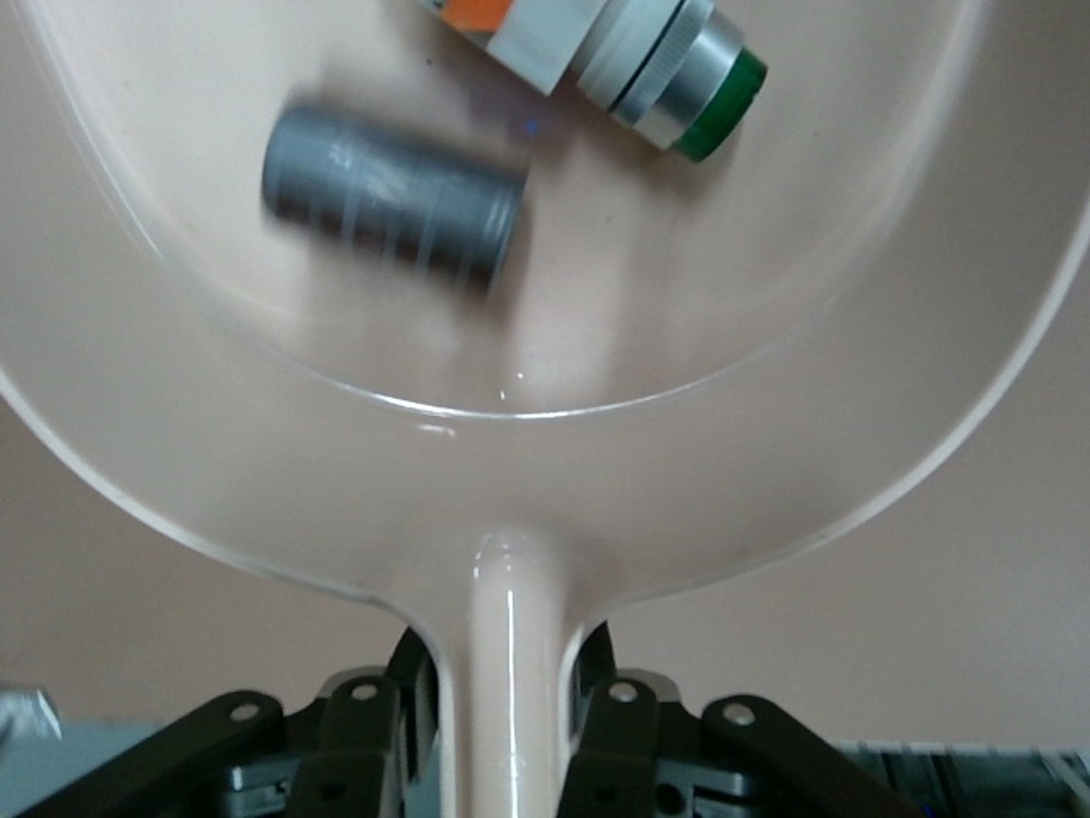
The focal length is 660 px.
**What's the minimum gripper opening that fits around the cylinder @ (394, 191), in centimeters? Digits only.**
2.9

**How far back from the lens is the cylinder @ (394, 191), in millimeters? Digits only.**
151

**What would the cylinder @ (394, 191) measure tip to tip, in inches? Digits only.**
2.3

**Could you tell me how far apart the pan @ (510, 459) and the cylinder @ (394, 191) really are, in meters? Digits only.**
0.069

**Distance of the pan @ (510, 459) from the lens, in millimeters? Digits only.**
166

